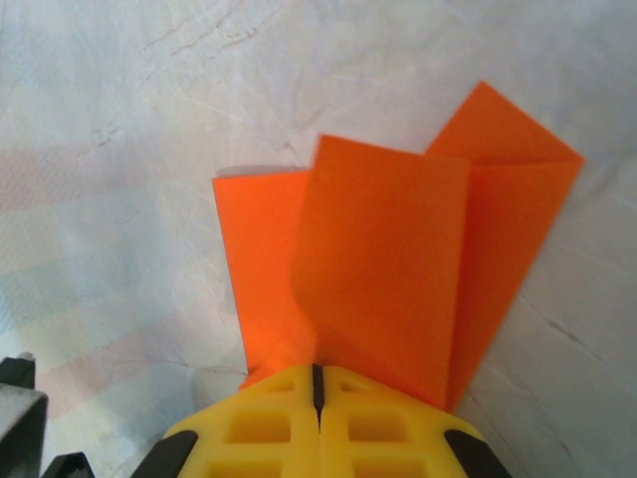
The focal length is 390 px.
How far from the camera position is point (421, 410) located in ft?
0.225

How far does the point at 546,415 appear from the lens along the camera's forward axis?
64 mm

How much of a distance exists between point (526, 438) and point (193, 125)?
0.098 m

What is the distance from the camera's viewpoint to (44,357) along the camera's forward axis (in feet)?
0.830

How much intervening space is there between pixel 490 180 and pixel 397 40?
0.027 m

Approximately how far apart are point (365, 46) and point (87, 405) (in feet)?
0.808

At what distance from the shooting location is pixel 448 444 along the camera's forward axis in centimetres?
5.9

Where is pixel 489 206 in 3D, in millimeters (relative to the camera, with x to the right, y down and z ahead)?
(27, -5, 60)

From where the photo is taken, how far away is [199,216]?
10.8 cm

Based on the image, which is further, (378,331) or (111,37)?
(111,37)

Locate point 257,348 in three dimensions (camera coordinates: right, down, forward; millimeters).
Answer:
(-15, 29, 106)

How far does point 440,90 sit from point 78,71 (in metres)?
0.123

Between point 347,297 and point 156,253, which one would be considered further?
point 156,253

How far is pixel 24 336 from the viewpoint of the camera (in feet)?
0.894

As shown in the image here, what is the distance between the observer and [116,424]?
0.200m

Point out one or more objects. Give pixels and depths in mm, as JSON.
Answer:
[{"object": "orange paper plane", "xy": [388, 259], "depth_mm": 73}]

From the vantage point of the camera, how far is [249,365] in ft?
0.365

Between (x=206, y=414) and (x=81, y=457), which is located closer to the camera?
(x=206, y=414)
